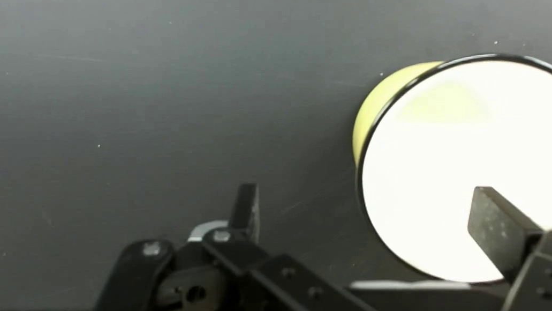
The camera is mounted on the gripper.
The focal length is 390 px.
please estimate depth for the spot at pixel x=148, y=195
26.2cm
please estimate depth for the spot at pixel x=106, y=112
25.1cm
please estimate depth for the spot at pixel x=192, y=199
26.0cm
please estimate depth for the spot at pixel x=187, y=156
25.3cm
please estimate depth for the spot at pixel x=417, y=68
21.3cm
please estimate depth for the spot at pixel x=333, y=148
24.2cm
